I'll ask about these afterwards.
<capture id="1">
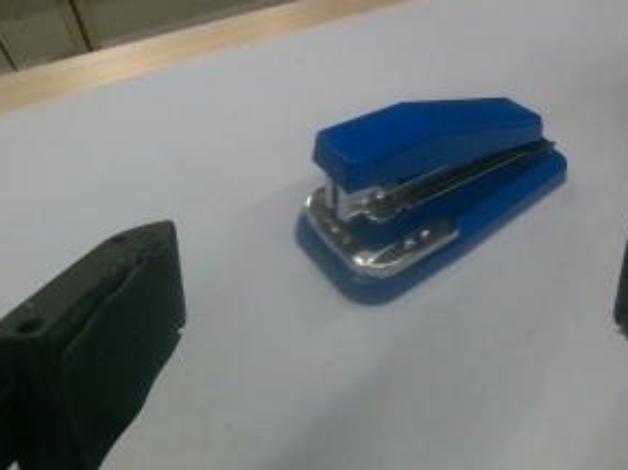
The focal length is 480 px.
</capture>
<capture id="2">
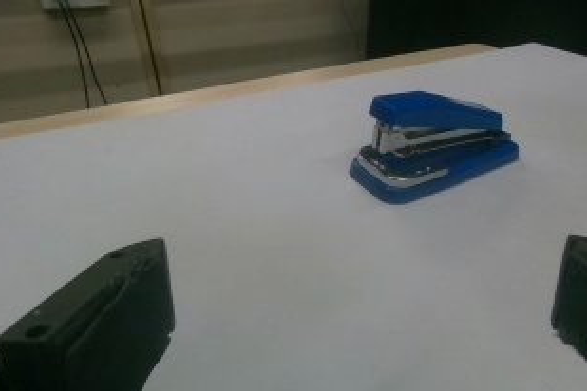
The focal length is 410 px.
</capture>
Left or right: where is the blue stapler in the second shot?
right
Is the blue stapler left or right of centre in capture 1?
right
